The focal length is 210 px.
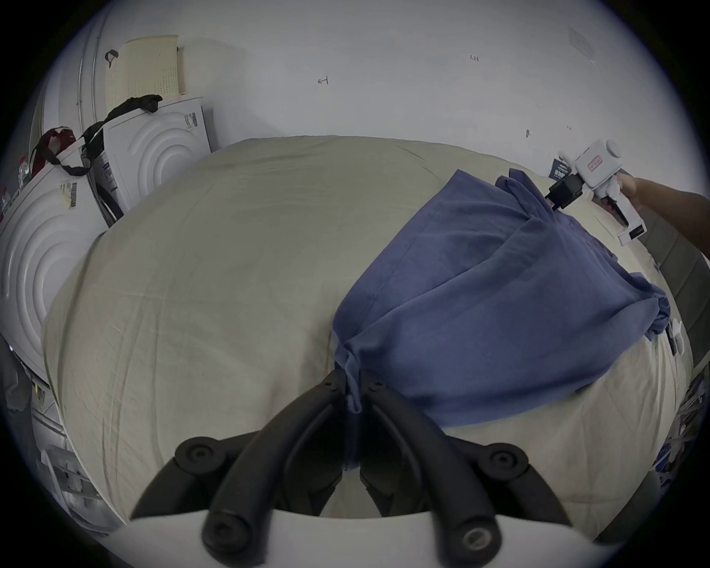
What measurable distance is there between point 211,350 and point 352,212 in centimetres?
20.4

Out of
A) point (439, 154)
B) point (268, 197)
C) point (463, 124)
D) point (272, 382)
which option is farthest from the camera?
point (463, 124)

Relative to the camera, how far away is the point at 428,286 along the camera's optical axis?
0.161 m

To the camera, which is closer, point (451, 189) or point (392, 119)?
point (451, 189)

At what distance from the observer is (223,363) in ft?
0.392

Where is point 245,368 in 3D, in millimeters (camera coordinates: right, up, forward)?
(-72, -55, 119)

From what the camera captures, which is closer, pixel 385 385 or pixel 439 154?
pixel 385 385

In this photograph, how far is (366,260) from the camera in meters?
0.184

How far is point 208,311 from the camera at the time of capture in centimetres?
14.6

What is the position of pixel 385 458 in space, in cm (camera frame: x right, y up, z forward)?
(1.2, -6.8, 6.3)

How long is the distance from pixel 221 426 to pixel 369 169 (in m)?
0.412

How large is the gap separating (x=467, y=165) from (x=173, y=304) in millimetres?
662

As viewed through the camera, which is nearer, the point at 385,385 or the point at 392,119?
the point at 385,385

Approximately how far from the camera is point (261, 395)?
0.108 meters

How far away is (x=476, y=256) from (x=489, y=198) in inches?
7.06

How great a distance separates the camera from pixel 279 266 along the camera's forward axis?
18.0 cm

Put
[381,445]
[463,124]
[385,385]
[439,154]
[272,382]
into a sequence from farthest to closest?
[463,124], [439,154], [272,382], [385,385], [381,445]

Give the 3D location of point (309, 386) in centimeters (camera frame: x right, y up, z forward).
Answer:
(-2.8, -6.1, 11.4)

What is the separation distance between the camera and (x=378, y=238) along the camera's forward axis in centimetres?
20.5

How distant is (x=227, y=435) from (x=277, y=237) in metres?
0.185

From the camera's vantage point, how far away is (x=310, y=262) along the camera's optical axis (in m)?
0.182

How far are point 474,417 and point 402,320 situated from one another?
81mm

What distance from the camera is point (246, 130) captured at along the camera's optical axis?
794 mm
